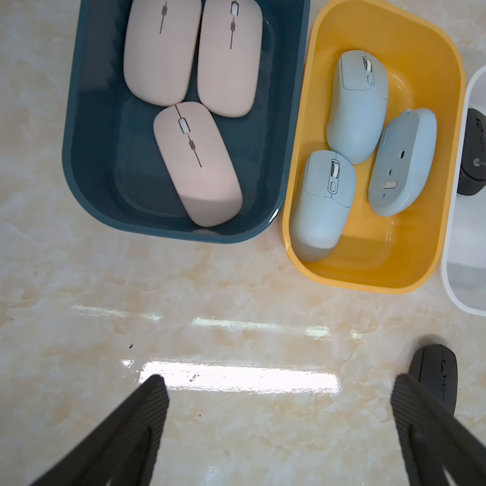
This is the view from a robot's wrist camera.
Horizontally, the dark blue bin at <119, 181> is offset from the gripper to the left.
The camera is separated from the yellow bin at <386, 254> by 32 cm.
In the camera picture, the vertical way to aim at the dark blue bin at <119, 181> is up.
The arm's lateral step to align the jaws with the yellow bin at <386, 254> is 12 cm to the right.
In the pointing direction, the distance still to close between the jaws and the dark blue bin at <119, 181> is 19 cm.
